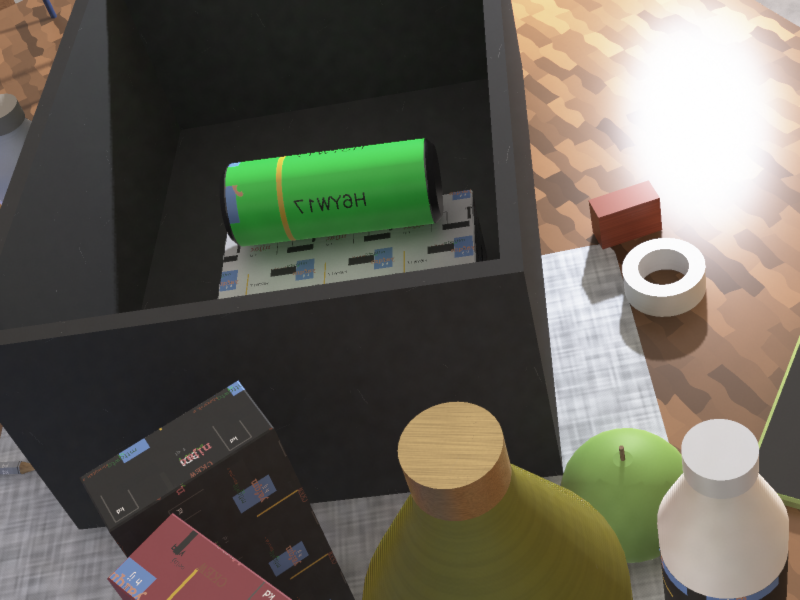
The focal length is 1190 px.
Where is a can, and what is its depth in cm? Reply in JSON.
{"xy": [332, 193], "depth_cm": 72.6}
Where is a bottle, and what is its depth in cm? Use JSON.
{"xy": [722, 521], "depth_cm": 48.4}
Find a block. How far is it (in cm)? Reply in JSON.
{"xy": [625, 214], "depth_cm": 79.1}
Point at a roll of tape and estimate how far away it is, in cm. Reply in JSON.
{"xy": [667, 294], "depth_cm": 74.3}
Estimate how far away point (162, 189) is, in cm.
93.9
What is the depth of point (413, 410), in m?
0.65
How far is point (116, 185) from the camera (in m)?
0.85
